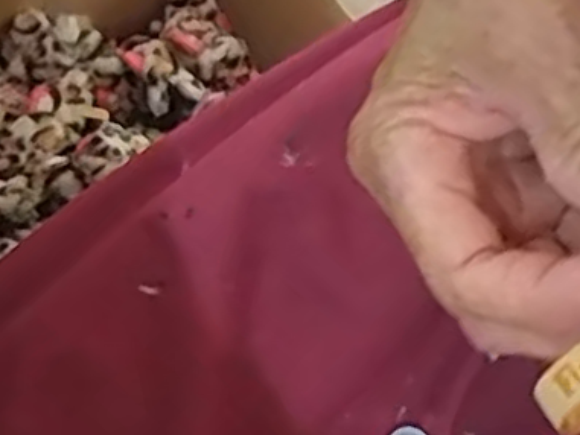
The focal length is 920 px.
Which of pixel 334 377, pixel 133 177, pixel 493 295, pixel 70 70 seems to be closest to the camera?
pixel 493 295

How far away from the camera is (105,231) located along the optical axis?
339mm

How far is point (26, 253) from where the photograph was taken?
13.69 inches

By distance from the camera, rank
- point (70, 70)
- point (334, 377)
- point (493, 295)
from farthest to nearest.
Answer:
point (70, 70), point (334, 377), point (493, 295)

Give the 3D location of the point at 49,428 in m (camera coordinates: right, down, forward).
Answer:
(-0.078, 0.068, 0.293)

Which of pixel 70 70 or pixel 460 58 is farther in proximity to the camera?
pixel 70 70

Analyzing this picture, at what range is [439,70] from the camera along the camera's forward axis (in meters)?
0.23

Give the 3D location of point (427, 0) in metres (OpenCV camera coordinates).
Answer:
(0.035, -0.055, 0.236)

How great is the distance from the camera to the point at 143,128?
0.93m

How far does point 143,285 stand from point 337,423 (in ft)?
0.28

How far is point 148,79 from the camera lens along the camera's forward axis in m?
0.92

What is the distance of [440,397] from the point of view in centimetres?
31.7

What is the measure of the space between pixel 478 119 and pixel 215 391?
0.13 meters

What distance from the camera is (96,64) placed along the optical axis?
94.0 cm

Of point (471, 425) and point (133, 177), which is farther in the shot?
point (133, 177)

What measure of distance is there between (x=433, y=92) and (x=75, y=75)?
0.77m

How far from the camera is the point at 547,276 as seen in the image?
0.20 m

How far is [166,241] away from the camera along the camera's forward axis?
1.063 ft

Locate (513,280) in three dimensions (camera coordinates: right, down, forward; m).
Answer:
(0.050, 0.014, 0.204)

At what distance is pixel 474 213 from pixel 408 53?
0.05 meters

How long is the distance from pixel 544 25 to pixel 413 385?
15.5 cm
